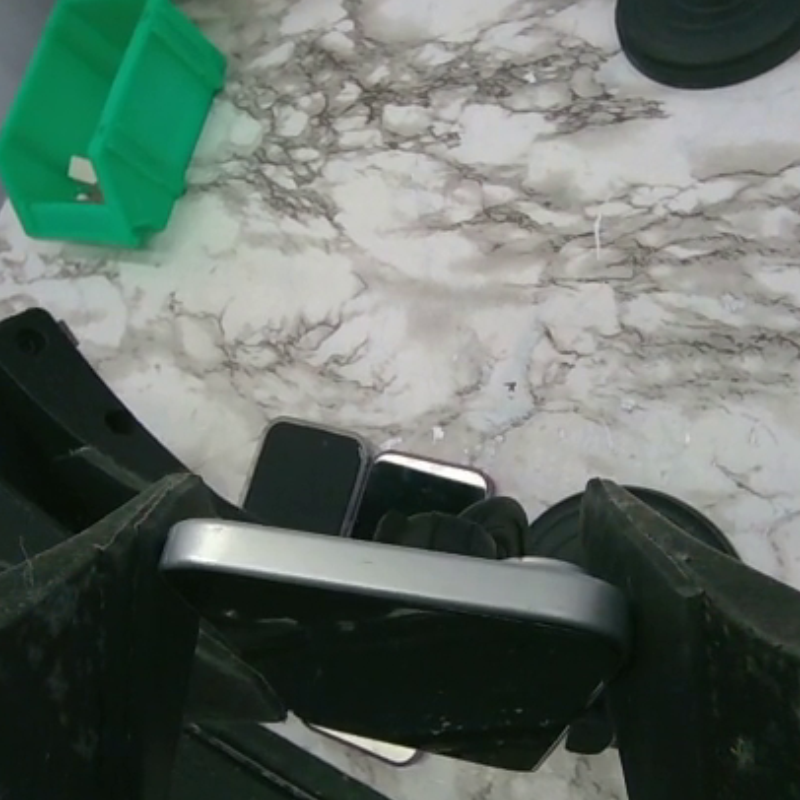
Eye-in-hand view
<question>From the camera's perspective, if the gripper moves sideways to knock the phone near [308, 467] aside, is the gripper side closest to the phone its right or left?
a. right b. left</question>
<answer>b</answer>
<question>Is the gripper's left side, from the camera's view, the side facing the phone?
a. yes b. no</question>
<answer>a</answer>
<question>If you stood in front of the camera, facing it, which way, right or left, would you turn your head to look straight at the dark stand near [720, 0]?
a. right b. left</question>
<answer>b</answer>
